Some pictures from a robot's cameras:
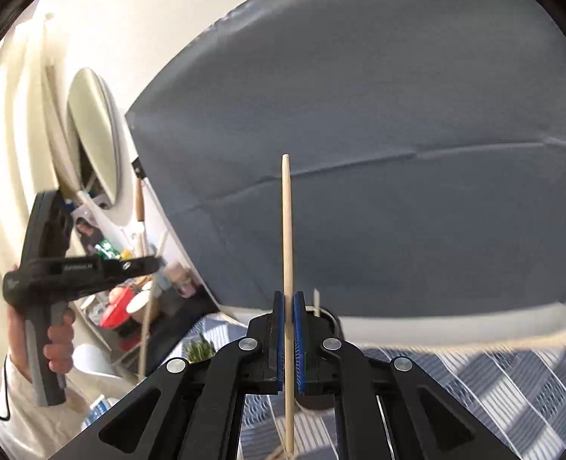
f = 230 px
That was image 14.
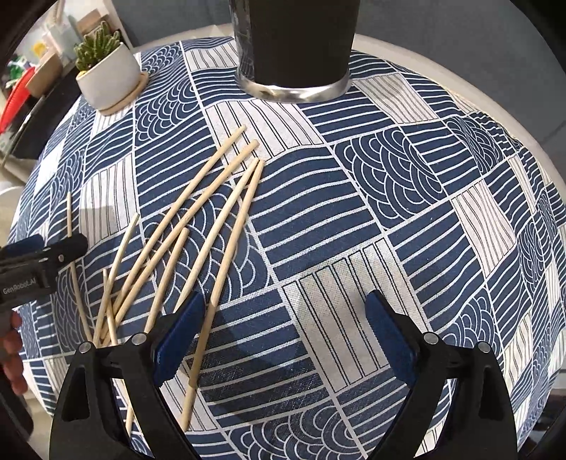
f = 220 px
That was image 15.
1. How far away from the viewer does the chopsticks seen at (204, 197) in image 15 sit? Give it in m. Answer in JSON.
{"result_m": 0.133}
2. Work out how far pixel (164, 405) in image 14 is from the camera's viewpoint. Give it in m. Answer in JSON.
{"result_m": 0.045}
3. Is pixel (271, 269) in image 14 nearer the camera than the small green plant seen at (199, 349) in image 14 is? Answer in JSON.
{"result": false}
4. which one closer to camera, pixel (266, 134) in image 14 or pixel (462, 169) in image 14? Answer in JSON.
{"result": "pixel (462, 169) in image 14"}
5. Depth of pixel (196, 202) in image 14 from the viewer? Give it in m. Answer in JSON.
{"result_m": 0.481}
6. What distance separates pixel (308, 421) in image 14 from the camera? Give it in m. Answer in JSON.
{"result_m": 0.275}
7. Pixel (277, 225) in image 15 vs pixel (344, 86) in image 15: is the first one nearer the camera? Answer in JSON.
{"result": true}
